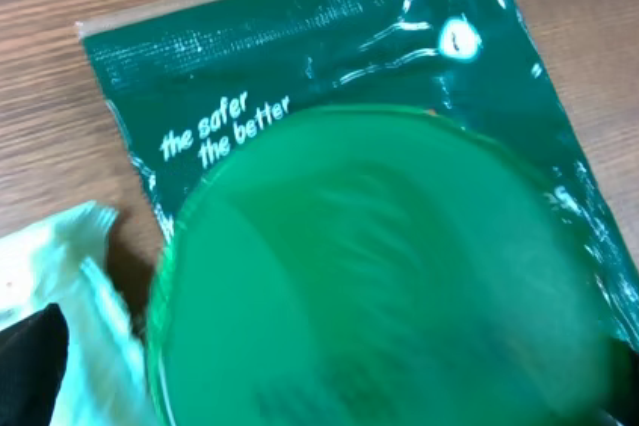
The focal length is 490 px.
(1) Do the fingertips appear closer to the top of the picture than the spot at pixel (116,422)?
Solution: Yes
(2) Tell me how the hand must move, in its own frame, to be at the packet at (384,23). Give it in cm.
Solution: Right by 2.9 centimetres, up by 4.0 centimetres, forward by 11.4 centimetres
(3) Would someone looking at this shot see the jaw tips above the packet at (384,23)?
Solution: No
